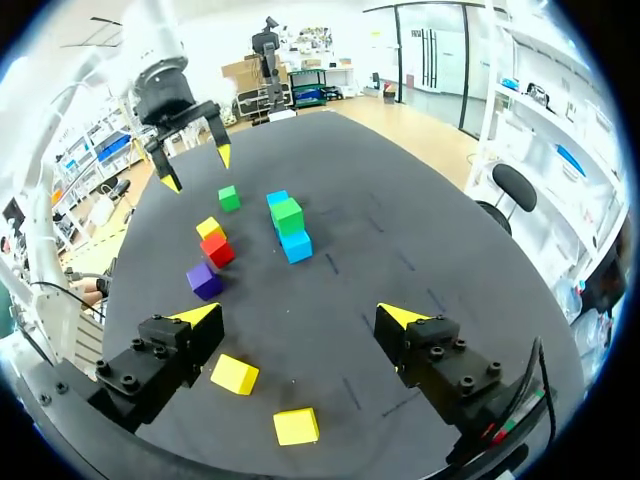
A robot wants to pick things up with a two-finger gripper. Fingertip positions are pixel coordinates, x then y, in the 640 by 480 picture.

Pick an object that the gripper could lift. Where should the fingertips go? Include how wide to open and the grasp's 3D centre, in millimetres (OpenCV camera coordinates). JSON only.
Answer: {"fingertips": [[205, 265], [234, 243]], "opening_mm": 51, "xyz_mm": [-117, 29, 271]}

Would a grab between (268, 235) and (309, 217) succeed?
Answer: Yes

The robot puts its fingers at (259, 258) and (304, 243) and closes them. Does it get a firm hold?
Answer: No

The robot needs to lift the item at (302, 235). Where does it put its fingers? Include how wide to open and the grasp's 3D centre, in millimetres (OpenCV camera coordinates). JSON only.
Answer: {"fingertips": [[271, 238], [312, 224]], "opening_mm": 53, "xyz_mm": [-17, -2, 255]}

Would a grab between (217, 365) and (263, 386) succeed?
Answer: Yes

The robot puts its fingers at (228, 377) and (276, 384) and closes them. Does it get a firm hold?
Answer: No

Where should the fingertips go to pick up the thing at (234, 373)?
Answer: [[228, 406], [253, 344]]

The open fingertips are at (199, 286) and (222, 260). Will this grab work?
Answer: No

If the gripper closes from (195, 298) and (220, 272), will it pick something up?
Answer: Yes

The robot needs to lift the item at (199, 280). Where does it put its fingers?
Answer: [[192, 296], [224, 272]]

